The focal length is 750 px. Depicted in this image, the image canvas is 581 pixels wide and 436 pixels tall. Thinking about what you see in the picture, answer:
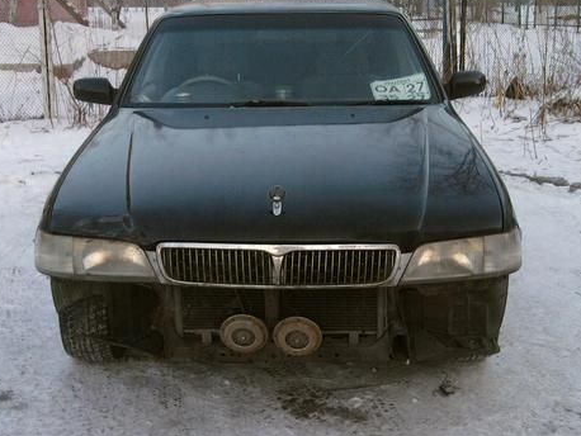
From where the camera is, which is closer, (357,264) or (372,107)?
(357,264)

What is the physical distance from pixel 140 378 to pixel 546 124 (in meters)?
6.98

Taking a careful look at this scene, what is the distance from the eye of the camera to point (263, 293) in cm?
270

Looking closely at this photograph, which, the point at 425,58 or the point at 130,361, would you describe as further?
the point at 425,58

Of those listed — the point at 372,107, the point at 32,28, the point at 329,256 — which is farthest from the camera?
the point at 32,28

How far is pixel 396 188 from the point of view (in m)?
2.76

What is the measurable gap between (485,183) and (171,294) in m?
1.26

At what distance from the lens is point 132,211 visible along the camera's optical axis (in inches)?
105

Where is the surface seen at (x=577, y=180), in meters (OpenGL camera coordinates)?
(2.42, 0.32, -6.30)

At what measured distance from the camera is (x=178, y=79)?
3.96 metres

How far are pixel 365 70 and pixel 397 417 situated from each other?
6.24 feet

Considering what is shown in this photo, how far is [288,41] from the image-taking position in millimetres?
4024

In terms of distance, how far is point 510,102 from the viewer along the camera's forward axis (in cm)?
1025

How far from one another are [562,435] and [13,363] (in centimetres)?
225

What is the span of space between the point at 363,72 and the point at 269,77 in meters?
0.50

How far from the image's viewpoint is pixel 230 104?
378 cm

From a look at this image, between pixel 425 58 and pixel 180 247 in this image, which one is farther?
pixel 425 58

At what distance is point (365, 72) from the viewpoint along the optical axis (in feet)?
12.9

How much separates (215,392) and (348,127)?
130 cm

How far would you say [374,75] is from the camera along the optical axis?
12.9 feet

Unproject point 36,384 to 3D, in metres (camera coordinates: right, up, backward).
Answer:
(-1.04, -0.68, -3.07)

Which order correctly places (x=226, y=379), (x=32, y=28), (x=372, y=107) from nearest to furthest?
(x=226, y=379) < (x=372, y=107) < (x=32, y=28)

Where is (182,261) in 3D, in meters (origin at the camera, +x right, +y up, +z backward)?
(-0.38, -0.15, -2.61)
